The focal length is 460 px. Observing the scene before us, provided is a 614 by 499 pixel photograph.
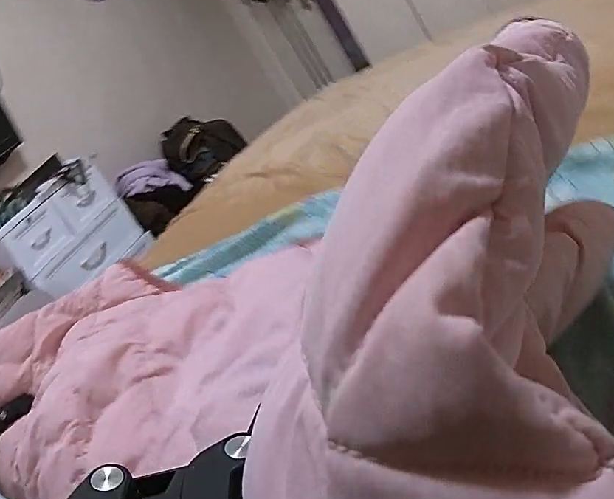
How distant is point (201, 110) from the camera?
276.7cm

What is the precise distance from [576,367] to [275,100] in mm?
3481

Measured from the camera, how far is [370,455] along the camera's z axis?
0.058 metres

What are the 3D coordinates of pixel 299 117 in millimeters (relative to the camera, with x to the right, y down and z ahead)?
(-32, -440, 1477)

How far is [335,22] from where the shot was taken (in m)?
2.579

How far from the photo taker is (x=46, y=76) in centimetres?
192.6

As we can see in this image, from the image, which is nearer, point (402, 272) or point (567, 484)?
point (567, 484)

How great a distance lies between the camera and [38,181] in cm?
161.5

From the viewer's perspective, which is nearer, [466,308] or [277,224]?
[466,308]

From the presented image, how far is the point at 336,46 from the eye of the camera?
279.3cm

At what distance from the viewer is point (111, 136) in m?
2.208

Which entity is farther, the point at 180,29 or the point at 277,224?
the point at 180,29

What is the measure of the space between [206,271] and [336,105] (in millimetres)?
818

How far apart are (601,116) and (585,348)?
0.314 m

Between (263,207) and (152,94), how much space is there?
209.4cm

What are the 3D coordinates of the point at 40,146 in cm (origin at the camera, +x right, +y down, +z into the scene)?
(-130.1, -47.6, 186.2)

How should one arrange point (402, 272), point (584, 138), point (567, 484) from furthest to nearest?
1. point (584, 138)
2. point (402, 272)
3. point (567, 484)

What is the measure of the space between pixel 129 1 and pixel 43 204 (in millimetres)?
1652

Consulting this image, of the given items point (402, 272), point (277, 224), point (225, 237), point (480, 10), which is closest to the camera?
point (402, 272)

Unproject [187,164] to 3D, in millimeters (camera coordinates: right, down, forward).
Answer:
(-639, -441, 2306)

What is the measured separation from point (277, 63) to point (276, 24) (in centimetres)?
32.8

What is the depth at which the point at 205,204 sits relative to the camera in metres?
1.086

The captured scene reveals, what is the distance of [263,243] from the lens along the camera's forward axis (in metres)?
0.593
